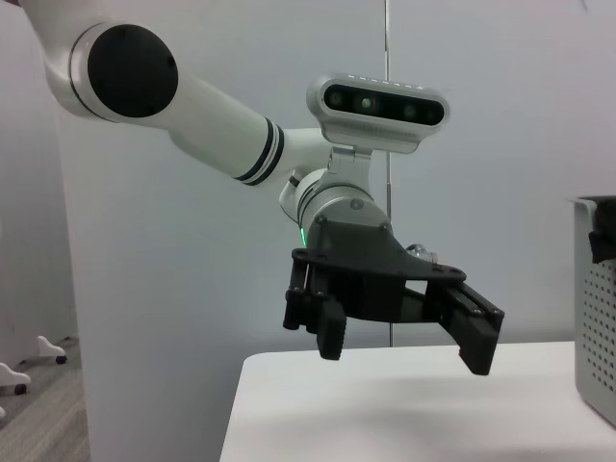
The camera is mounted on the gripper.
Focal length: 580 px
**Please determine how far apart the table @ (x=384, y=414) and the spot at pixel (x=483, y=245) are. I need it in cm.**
I get 29.9 cm.

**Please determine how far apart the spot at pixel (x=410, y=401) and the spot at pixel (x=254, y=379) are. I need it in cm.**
I get 17.0 cm.

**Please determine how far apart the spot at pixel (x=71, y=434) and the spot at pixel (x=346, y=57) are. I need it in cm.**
I get 189.7 cm.

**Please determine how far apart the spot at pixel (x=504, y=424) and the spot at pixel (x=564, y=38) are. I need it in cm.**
I get 46.9 cm.

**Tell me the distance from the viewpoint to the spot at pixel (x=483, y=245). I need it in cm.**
I'd estimate 75.4 cm.

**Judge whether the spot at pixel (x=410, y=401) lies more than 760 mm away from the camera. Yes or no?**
no

